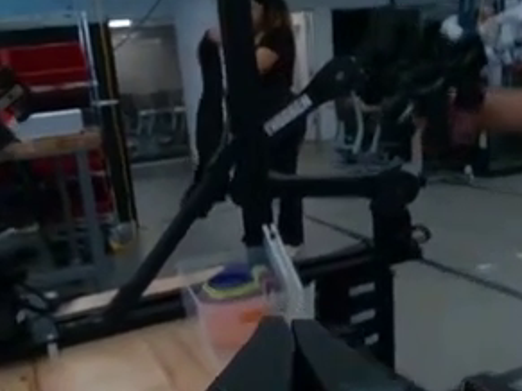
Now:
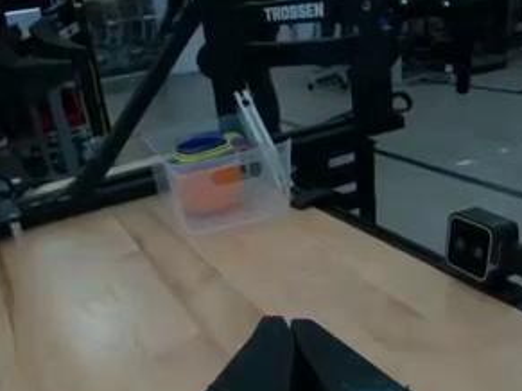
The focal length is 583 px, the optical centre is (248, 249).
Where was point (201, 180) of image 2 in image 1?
[229, 317]
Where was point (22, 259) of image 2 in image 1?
[57, 383]
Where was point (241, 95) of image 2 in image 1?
[268, 229]
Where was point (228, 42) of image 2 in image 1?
[257, 176]
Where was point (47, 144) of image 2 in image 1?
[74, 229]
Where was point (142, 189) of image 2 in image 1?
[172, 313]
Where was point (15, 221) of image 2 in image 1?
[52, 342]
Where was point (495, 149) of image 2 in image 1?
[514, 254]
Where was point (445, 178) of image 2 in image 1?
[464, 281]
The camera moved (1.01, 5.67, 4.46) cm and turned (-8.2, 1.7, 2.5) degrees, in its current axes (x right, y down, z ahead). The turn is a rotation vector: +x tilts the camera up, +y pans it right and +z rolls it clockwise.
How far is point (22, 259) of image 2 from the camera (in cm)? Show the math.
Match in image 1: (57, 383)
Lens distortion: small
With the camera's turn undone = (57, 383) rotated by (8.2, -1.7, -2.5) degrees = (46, 307)
Disparity in y = 307 - 259 = 48 px
Pixels from centre = 307 - 249 = 58 px
Depth = (focal length · move down - pixels from centre · move ahead) / disparity = (583 · 5.67 - 58 · 4.46) / 48 = (3305.61 - 258.68) / 48 = 3046.93 / 48 = 63.5 cm
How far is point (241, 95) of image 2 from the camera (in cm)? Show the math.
Match in image 1: (268, 229)
Lens distortion: small
With the camera's turn undone = (268, 229) rotated by (8.2, -1.7, -2.5) degrees = (248, 144)
Disparity in y = 144 - 95 = 49 px
Pixels from centre = 144 - 249 = -105 px
Depth = (focal length · move down - pixels from centre · move ahead) / disparity = (583 · 5.67 - (-105) · 4.46) / 49 = (3305.61 - (-468.3)) / 49 = 3773.91 / 49 = 77.0 cm
